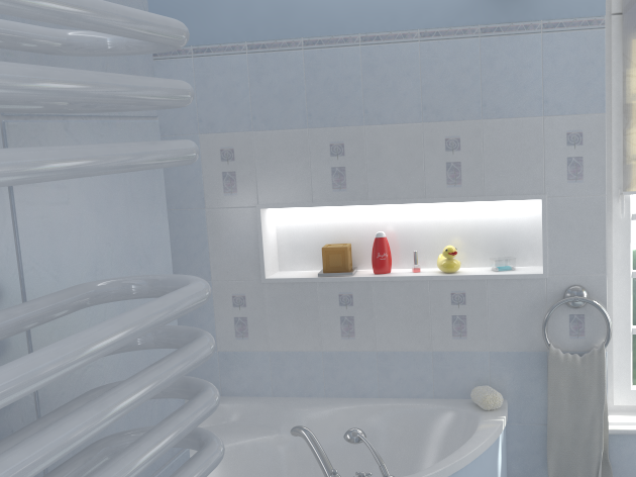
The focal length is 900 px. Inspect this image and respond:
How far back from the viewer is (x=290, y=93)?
3957mm

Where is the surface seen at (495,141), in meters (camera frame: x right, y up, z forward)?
(0.74, 0.40, 3.74)

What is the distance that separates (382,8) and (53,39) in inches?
130

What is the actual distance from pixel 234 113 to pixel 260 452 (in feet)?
4.88

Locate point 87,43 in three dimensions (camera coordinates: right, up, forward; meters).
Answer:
(-0.16, 0.14, 0.66)

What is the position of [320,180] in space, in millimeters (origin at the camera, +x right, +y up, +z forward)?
(13, 254, 3969)

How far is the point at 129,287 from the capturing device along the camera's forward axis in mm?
685

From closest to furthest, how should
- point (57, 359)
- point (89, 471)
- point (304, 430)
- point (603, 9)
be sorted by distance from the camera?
point (57, 359), point (89, 471), point (304, 430), point (603, 9)

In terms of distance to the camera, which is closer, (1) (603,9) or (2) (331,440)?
(1) (603,9)

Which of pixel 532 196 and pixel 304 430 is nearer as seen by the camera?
pixel 304 430

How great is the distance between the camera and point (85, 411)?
1.60 feet

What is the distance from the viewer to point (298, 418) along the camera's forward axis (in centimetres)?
393

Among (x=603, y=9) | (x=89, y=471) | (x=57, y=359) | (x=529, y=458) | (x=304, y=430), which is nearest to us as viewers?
(x=57, y=359)

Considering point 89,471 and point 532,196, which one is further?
point 532,196

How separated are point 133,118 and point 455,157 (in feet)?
10.0

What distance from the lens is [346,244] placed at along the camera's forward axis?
412 cm

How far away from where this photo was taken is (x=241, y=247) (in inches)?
162

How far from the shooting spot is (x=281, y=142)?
4.00 meters

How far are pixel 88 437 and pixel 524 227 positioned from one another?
3617mm

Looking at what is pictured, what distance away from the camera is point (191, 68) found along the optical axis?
406cm

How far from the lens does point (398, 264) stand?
412cm

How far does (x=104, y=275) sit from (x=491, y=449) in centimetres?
293

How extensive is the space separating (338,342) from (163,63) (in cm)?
147
